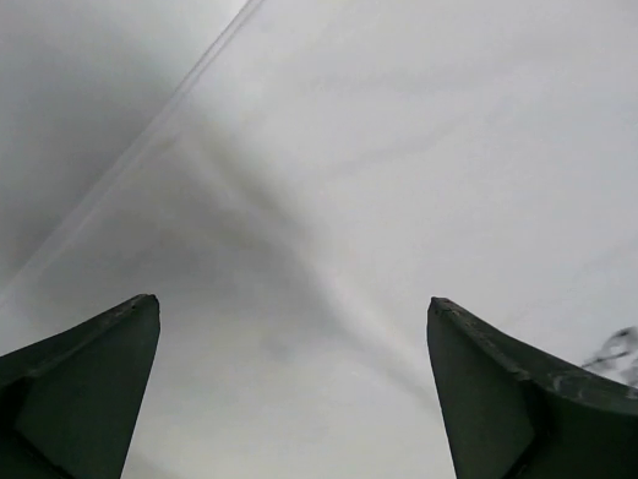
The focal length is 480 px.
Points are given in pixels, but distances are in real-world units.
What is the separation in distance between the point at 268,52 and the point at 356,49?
0.039 m

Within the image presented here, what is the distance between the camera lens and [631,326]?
30.6 cm

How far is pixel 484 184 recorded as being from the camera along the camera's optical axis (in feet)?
0.824

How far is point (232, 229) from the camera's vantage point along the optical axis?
0.233 meters

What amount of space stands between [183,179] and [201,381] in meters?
0.112

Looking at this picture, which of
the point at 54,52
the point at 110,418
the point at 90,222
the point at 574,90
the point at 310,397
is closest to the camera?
the point at 110,418

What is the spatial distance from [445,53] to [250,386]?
0.650 ft

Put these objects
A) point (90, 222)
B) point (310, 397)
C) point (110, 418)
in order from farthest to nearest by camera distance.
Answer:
point (310, 397), point (90, 222), point (110, 418)

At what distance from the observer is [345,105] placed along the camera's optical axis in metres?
0.223

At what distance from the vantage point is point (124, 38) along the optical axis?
19.6 cm

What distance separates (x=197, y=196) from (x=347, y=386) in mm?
140

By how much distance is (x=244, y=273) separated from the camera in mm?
242

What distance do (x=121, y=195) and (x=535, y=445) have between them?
0.640ft

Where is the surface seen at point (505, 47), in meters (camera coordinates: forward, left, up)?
(0.228, -0.087, 0.090)

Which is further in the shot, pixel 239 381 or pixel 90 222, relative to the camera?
pixel 239 381

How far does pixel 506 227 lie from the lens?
0.262 metres

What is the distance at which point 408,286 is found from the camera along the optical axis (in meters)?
0.263

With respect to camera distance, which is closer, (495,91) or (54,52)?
(54,52)

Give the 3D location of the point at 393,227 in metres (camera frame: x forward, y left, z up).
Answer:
(0.249, -0.038, 0.006)

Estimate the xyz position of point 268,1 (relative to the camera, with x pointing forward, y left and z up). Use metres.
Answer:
(0.202, 0.021, 0.099)

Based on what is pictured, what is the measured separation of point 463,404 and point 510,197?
169 millimetres

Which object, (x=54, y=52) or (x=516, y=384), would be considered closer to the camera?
(x=516, y=384)

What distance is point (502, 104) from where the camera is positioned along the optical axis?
0.780 feet
